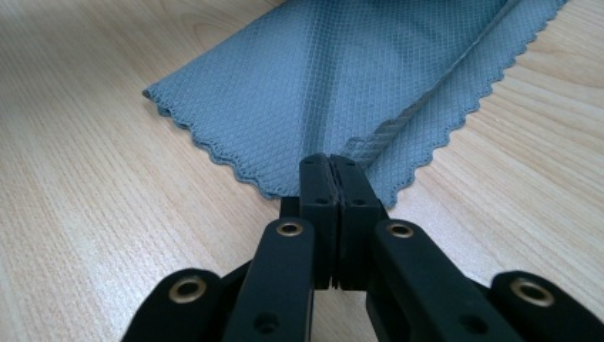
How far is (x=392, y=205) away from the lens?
11.3 centimetres

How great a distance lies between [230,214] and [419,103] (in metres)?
0.098

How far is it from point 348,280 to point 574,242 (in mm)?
89

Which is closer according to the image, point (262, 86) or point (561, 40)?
point (262, 86)

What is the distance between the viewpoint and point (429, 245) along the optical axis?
0.210ft

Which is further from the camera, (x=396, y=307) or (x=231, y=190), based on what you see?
(x=231, y=190)

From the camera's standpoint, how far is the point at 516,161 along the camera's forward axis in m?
0.126

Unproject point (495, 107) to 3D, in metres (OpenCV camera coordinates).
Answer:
(0.089, -0.029, 0.142)

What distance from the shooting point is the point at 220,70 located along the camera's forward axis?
157mm

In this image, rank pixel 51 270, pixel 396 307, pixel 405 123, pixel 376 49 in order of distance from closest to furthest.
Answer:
pixel 396 307, pixel 51 270, pixel 405 123, pixel 376 49

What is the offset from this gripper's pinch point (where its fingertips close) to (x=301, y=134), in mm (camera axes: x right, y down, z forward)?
(-9, -21, 9)

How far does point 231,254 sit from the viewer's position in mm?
109

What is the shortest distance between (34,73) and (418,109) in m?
0.198

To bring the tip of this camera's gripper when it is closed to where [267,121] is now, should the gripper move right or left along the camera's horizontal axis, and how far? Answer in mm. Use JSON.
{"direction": "left", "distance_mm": 23}

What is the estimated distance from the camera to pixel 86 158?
0.133m

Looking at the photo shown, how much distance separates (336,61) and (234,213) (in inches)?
3.70

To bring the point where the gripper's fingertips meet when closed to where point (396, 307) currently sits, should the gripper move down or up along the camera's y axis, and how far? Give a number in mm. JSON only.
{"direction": "down", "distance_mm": 22}

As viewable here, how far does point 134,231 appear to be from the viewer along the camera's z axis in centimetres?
11.4

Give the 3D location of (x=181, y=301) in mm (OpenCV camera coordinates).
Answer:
(-21, 23, 54)

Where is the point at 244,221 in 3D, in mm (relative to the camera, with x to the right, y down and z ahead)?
(-21, 19, 115)

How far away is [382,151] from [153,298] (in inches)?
3.58

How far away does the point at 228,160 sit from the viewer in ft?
0.423

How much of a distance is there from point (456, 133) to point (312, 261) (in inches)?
4.11

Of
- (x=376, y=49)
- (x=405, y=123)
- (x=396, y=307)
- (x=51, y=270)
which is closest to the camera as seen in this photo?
(x=396, y=307)

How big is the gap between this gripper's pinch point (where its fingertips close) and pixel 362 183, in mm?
29

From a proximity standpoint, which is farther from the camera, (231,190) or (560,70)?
(560,70)

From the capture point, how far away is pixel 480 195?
118 millimetres
